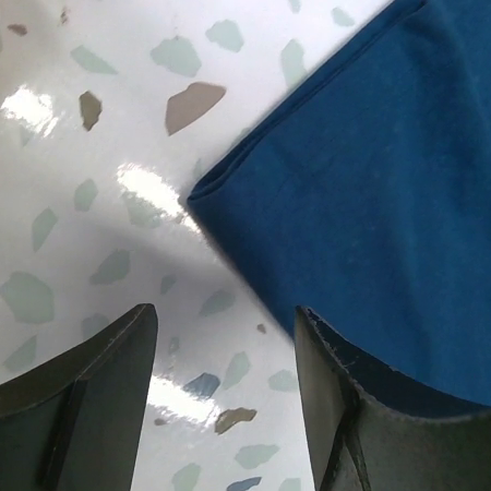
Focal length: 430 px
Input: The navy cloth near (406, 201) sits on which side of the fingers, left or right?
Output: Right
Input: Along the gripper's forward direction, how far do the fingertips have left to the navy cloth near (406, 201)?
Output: 6.7 centimeters
